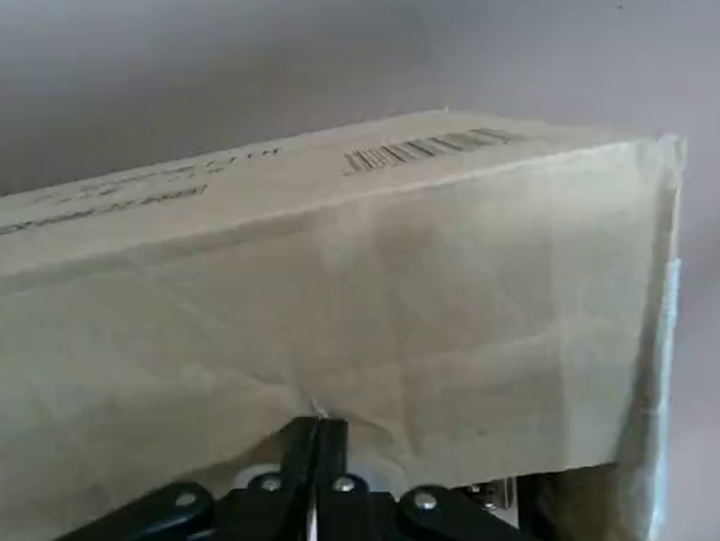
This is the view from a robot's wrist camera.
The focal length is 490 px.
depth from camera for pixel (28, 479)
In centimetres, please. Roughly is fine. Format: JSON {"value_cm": 14}
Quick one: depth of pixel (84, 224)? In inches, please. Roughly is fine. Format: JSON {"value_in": 6}
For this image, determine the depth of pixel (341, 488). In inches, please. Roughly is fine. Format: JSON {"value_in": 4}
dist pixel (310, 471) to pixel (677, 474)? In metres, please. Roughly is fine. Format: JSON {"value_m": 0.45}
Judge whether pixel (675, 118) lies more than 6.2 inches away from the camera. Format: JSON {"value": true}
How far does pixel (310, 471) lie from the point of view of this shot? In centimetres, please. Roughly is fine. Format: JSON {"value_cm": 12}
